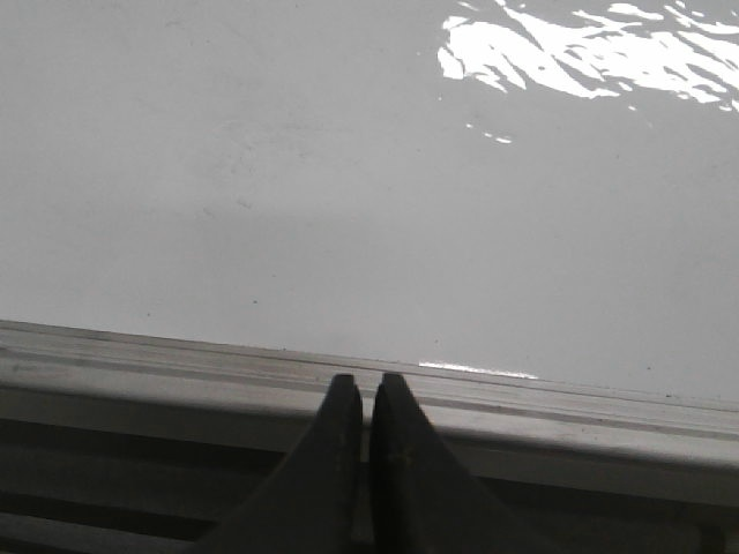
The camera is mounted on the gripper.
Where along the depth axis is the point at (187, 381), counting from the camera? Round it. Don't use digits. -> Seventeen centimetres.
From the camera, how far is the point at (99, 163)? Round it. Don't use digits. -> Eighteen centimetres.
Range to the point at (24, 232)? Round it. Don't use digits. -> Eighteen centimetres.
What is the Euclidean distance between the point at (544, 446) and the point at (346, 84)? Round it. Don't use digits. -> Twelve centimetres.
